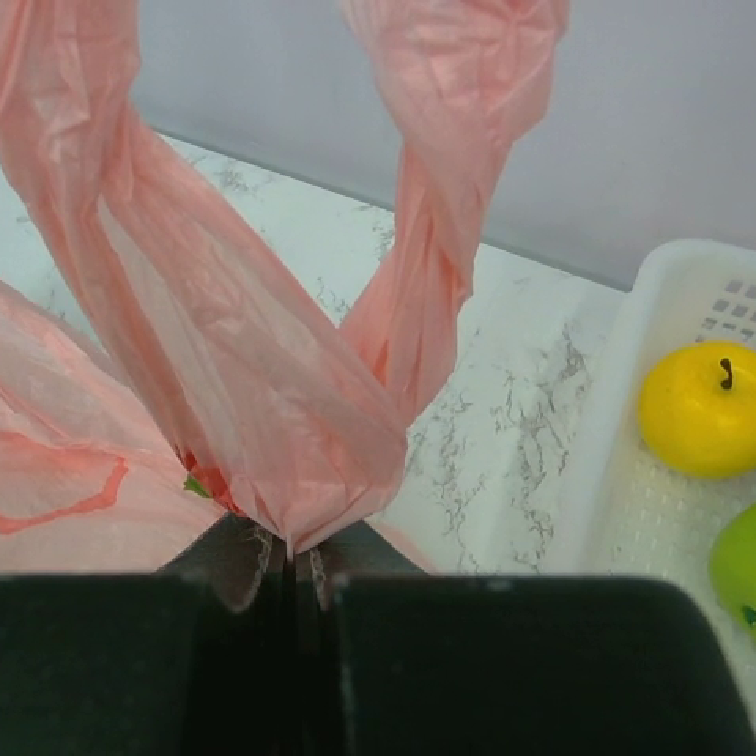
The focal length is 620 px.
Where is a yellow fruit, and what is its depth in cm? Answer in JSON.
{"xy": [718, 408], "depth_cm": 33.4}
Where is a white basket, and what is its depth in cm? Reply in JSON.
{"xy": [635, 518], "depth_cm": 37.0}
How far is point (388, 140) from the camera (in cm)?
51.2
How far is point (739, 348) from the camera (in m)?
0.346
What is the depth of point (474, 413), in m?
0.421
